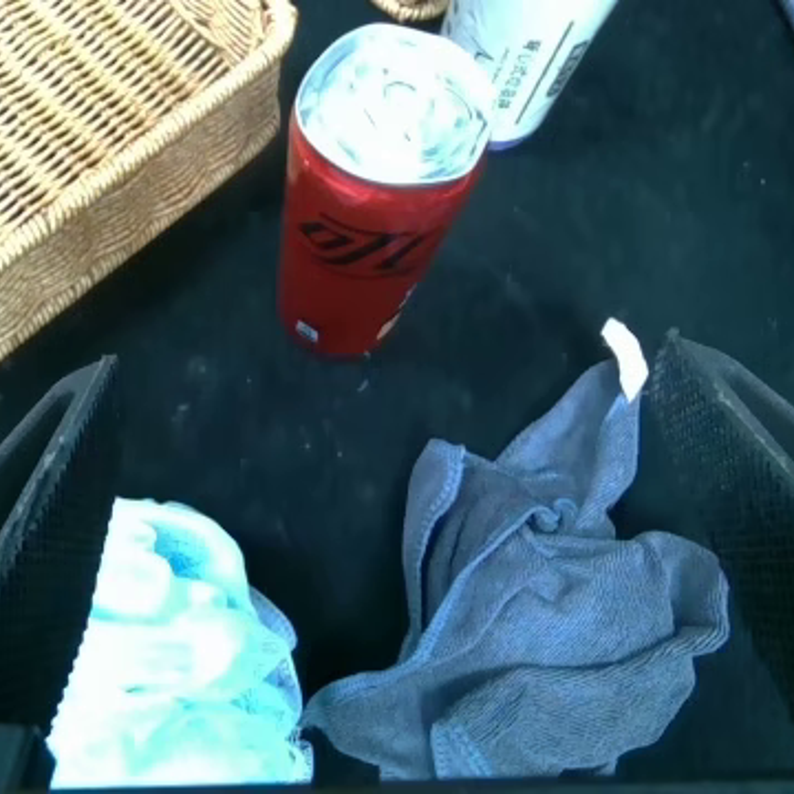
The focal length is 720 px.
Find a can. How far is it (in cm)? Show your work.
Position in the image: (387, 124)
Edges: (287, 172), (454, 213)
Span in the image = √((454 − 287)² + (213 − 172)²) = 172 px
Real span ≈ 4.9 cm
Depth = focal length × real span / span in the image = 720 × 4.9 / 172 = 20.5 cm
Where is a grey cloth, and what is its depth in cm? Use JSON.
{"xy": [570, 616], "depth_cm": 26.0}
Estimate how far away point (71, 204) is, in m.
0.256
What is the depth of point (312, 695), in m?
0.287
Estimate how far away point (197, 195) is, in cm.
32.6
